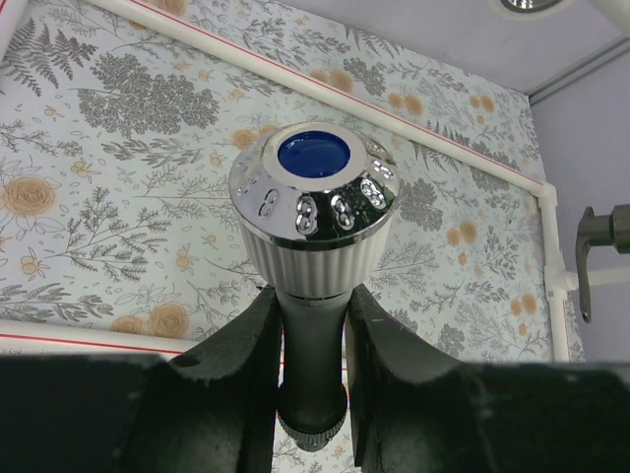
Relative to the camera, is the surface at 168,52 nearer than the surface at 462,124? Write 1 for yes and 0 for no. -> 1
Relative to the camera, is the surface at 460,97 nearer than the surface at 304,144? Write 1 for yes and 0 for no. -> 0
Relative to the camera, is the surface at 412,200 nearer than the surface at 315,424? Write 1 for yes and 0 for no. -> 0
Quick one: depth of the surface at 499,154? Report lengths in meters. Leave out the unit. -> 0.760
Length of the straight line joining the surface at 460,97 and the surface at 499,154? Report lengths in meters. Leave out the unit. -> 0.137
Give an estimate of the distance between the surface at 315,424 and the surface at 462,124. Report lengths in meters. Leave out the unit. -> 0.716
